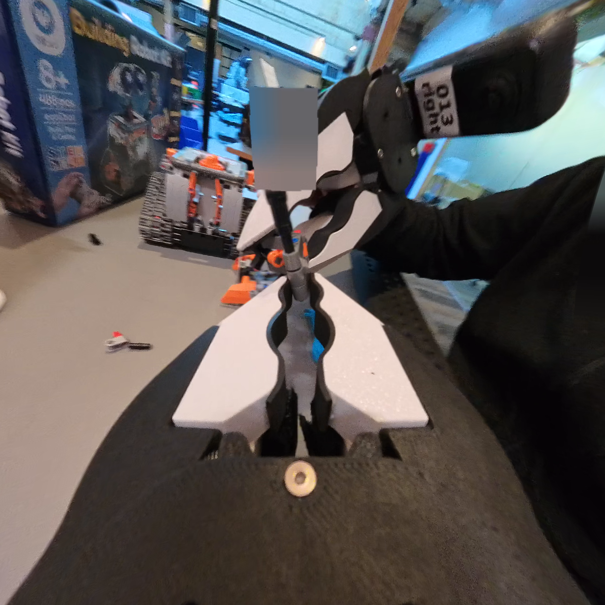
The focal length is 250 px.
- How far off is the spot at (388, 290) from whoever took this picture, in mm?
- 407 mm, roughly.
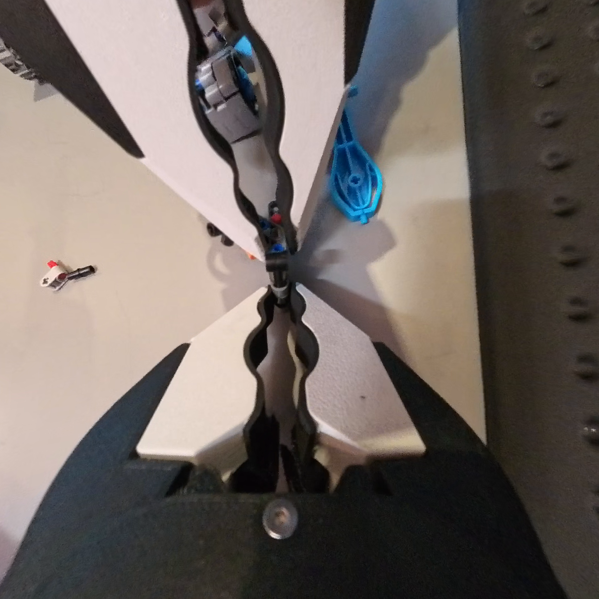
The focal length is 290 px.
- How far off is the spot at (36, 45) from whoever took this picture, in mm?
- 62 mm, roughly.
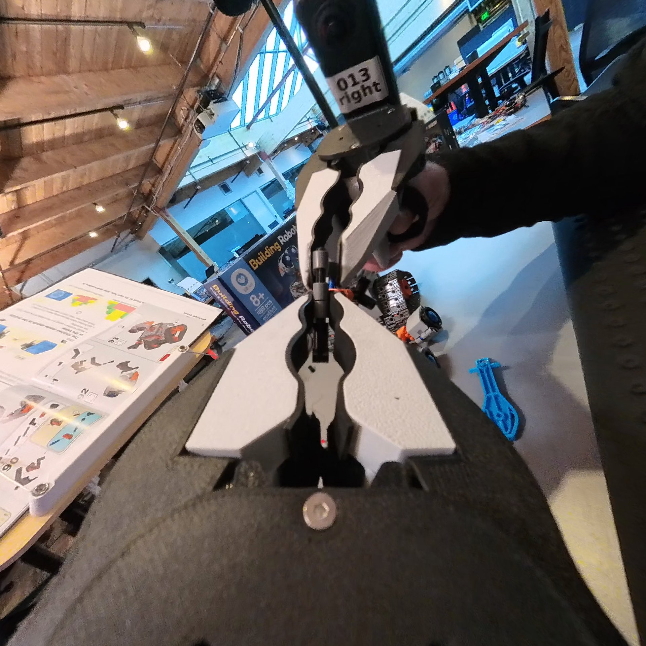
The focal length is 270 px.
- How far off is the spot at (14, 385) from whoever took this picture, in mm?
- 315 mm, roughly.
